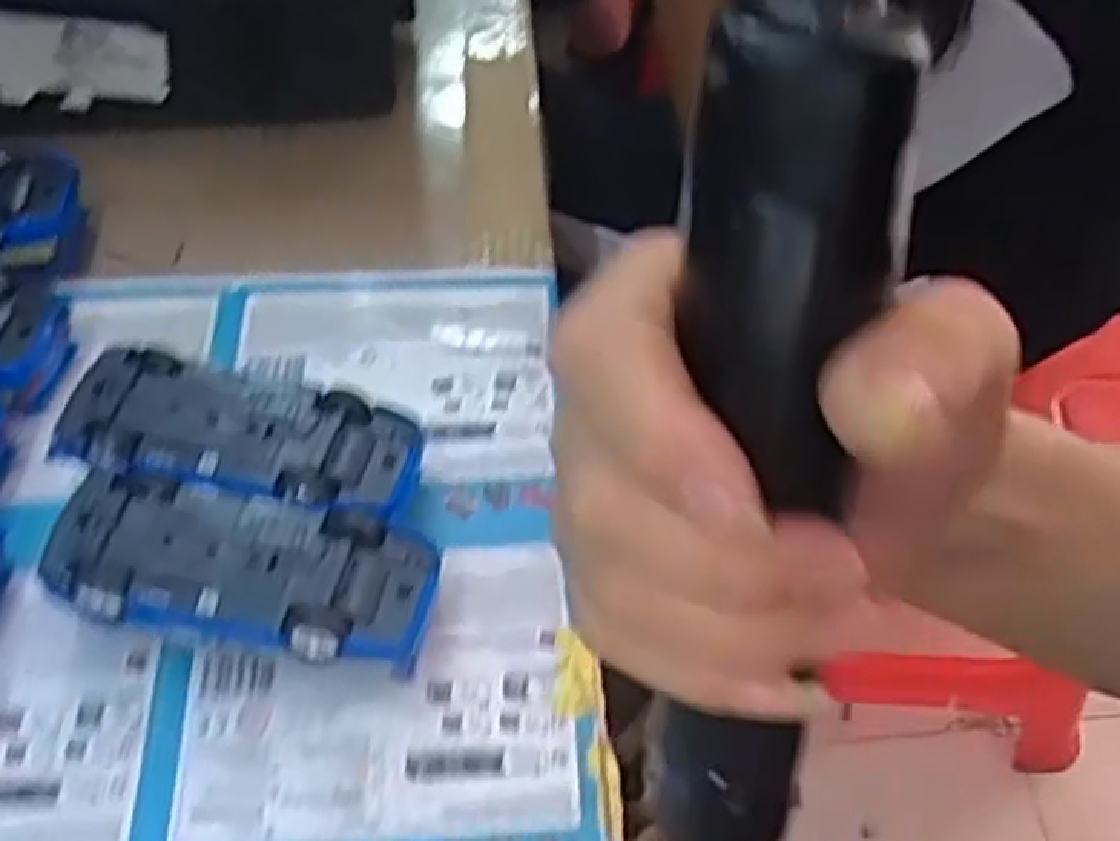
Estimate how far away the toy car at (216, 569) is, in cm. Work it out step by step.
Opposite edges: (50, 535), (433, 606)
Real size ~ 13.5 cm
Size in the image = sqrt((433 - 50)**2 + (606 - 535)**2) = 390 px
Focal length ~ 1220 px
Distance from the camera = focal length * real size / size in the image = 1220 * 13.5 / 390 = 42.2 cm
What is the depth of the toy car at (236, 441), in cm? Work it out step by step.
Opposite edges: (65, 401), (419, 470)
Real size ~ 13.5 cm
Size in the image = sqrt((419 - 65)**2 + (470 - 401)**2) = 361 px
Distance from the camera = focal length * real size / size in the image = 1220 * 13.5 / 361 = 45.6 cm
